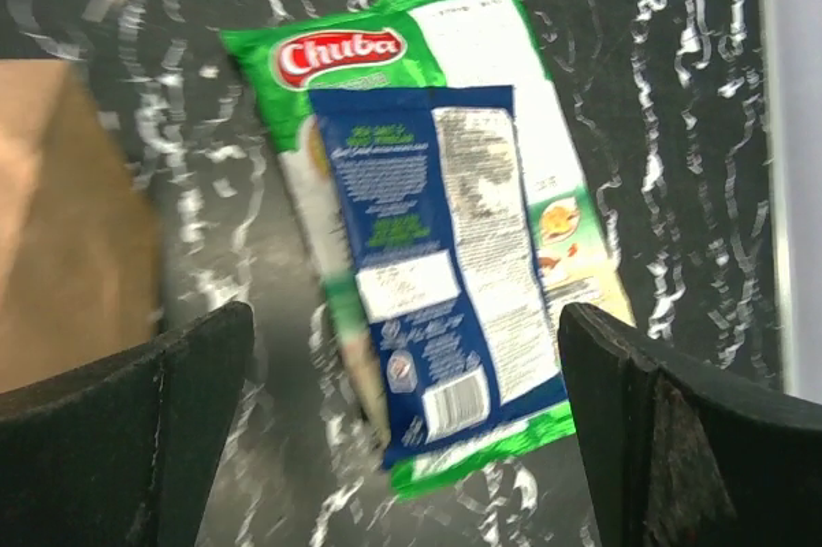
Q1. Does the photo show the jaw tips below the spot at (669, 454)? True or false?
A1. False

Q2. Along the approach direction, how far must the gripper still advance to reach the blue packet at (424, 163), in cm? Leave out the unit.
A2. 13.8

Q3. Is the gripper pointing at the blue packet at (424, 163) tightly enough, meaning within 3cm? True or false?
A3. False

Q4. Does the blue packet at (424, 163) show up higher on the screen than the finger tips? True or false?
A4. True

